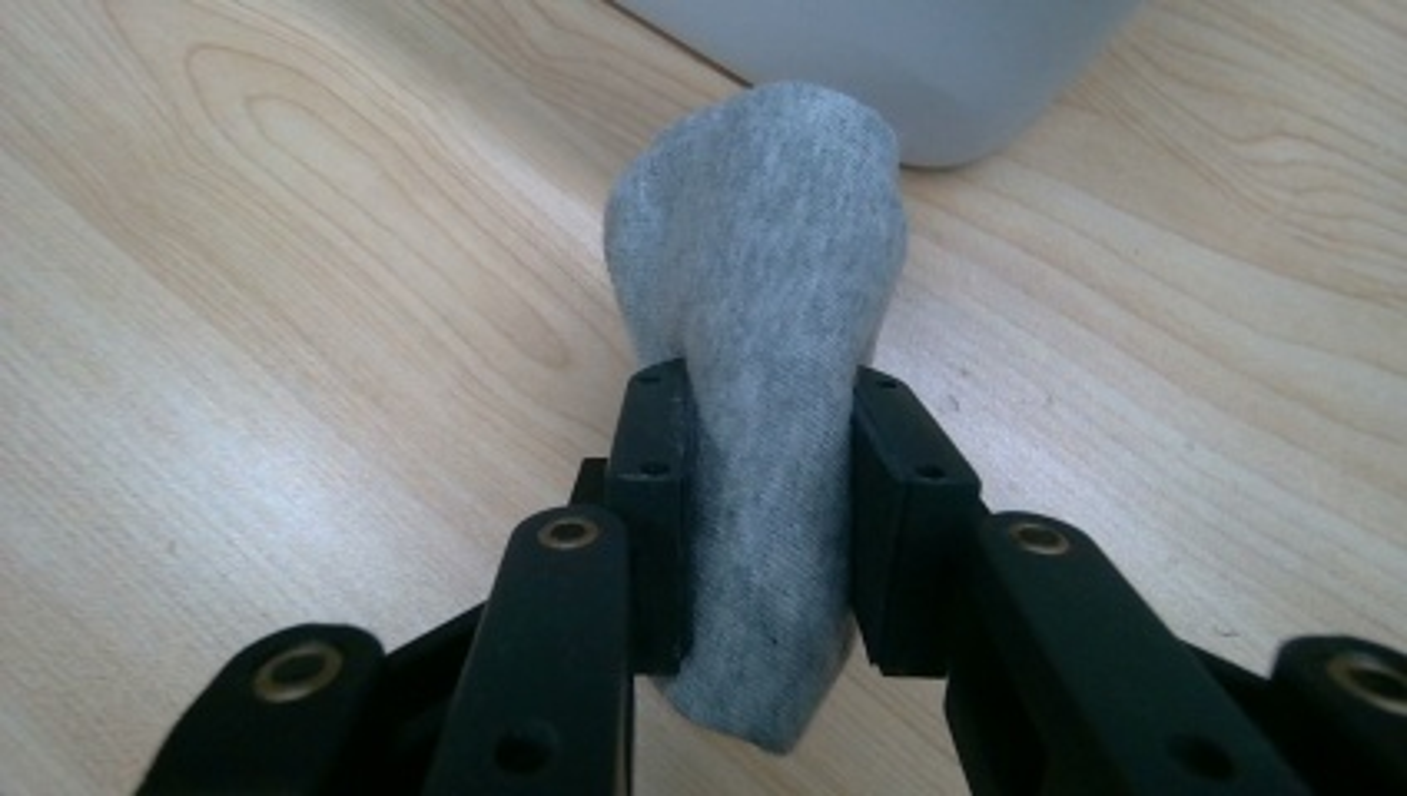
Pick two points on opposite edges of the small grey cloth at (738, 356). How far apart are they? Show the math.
Real size ≈ 8.0 cm
Edge pixels: (689, 715), (776, 85)
Size in the image = √((776 − 689)² + (715 − 85)²) = 636 px
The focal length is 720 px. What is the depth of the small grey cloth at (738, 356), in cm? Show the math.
Distance from the camera = focal length × real size / size in the image = 720 × 8.0 / 636 = 9.1 cm
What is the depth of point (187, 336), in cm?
16.1
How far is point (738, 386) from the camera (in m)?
0.089
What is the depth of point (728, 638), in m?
0.085
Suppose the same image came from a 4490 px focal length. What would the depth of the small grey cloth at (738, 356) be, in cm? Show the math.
Distance from the camera = focal length × real size / size in the image = 4490 × 8.0 / 636 = 56.5 cm
